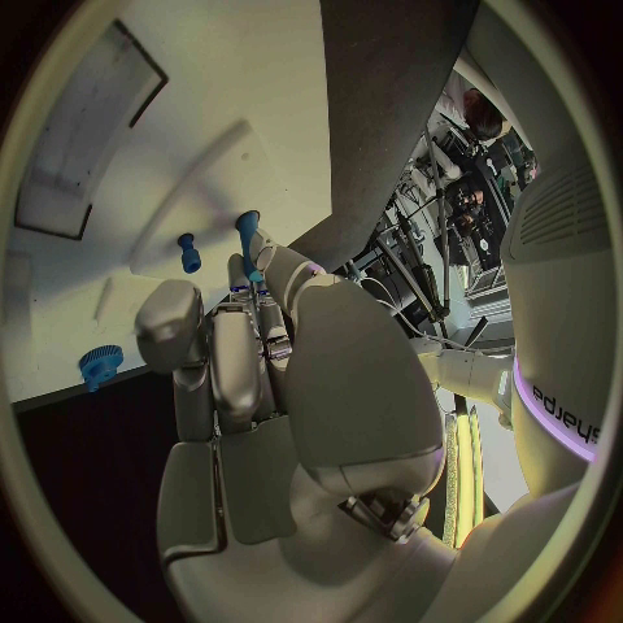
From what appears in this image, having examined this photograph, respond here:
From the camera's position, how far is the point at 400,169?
0.701ft

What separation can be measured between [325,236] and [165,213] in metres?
0.26

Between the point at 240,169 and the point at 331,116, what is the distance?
7.0 centimetres

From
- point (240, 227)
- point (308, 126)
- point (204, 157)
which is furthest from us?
point (240, 227)

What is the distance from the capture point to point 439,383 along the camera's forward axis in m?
0.36

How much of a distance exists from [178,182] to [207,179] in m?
0.02

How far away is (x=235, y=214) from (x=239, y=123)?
5.9 cm

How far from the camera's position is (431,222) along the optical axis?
94.07 inches

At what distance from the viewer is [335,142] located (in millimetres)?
118

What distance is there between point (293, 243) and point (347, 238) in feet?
0.59

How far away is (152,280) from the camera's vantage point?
4.42 inches

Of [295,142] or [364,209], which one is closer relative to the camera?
[295,142]

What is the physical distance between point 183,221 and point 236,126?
5.7cm

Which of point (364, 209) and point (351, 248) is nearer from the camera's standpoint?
point (364, 209)

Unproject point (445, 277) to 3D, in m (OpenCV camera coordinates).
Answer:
(0.519, -0.101, 0.529)

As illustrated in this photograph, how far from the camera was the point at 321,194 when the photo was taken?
6.88 inches

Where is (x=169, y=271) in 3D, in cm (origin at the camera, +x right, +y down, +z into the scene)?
(-11.6, -2.6, 11.9)

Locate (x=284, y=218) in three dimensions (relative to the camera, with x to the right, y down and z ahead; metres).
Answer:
(-0.023, -0.078, 0.173)

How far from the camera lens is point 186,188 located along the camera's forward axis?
76mm

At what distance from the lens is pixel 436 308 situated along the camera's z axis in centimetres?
56.3

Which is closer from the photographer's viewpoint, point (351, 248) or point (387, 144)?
point (387, 144)

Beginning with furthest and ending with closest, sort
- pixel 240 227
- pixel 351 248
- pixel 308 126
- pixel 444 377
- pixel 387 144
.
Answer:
pixel 351 248 → pixel 444 377 → pixel 387 144 → pixel 240 227 → pixel 308 126

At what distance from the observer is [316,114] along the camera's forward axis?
0.09 m
